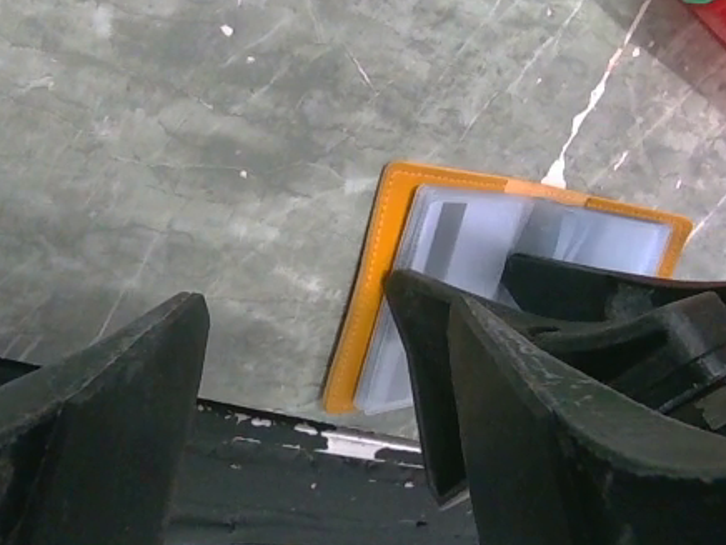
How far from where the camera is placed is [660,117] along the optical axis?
292mm

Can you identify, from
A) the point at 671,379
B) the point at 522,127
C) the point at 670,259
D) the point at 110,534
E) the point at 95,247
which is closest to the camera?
the point at 110,534

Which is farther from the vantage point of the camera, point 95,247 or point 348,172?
point 348,172

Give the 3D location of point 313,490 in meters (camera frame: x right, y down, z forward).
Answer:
(-0.021, 0.093, 0.284)

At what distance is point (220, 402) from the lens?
9.57 inches

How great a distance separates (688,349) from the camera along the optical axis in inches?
5.61

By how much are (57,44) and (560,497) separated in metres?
0.16

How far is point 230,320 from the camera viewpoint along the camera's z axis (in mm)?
229

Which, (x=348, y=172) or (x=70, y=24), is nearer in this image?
(x=70, y=24)

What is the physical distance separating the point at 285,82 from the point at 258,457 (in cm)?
14.6

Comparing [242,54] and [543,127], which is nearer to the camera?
[242,54]

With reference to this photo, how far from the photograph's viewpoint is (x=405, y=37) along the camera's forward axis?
0.21 m

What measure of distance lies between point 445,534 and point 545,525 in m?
0.28

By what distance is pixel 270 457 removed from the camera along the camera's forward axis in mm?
263

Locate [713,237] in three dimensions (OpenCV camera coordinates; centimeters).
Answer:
(18.9, -1.9, 35.3)

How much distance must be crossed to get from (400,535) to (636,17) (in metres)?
0.26

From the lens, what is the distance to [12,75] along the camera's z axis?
16.4cm

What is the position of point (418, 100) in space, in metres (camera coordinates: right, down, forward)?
(0.020, -0.060, 0.227)

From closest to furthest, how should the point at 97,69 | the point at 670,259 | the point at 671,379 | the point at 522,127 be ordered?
the point at 671,379, the point at 97,69, the point at 522,127, the point at 670,259

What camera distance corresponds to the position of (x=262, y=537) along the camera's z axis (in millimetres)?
278

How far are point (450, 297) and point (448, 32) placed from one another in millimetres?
91

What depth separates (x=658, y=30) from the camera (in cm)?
26.8

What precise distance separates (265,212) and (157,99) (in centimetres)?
5.2
